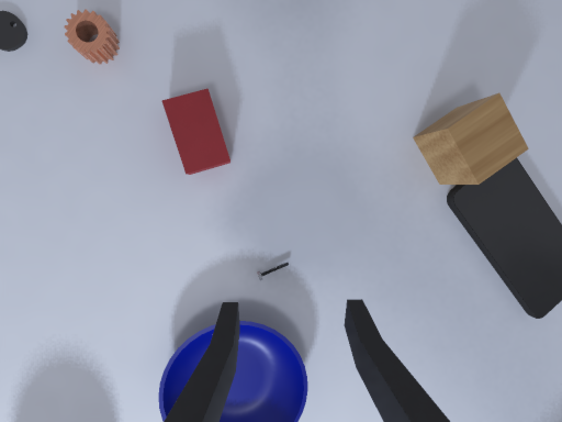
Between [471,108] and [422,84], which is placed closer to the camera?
[471,108]

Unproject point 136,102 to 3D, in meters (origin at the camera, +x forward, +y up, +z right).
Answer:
(0.244, 0.077, -0.103)

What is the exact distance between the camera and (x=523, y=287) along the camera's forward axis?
292mm

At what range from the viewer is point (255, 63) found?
254 millimetres

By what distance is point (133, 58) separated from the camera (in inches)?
9.52

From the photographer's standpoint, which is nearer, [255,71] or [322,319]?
[255,71]

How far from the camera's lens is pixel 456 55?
0.906 feet

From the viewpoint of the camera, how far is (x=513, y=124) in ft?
0.78

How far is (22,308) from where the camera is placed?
244 millimetres

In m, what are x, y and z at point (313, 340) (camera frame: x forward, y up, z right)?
(0.277, -0.105, 0.026)

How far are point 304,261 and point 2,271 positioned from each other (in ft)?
0.71

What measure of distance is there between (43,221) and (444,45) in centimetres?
33.1

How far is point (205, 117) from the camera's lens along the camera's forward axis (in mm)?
229

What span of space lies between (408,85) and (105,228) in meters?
0.26

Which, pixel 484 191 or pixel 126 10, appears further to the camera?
pixel 484 191

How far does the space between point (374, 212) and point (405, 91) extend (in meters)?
0.10

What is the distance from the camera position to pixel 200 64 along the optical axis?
248 mm
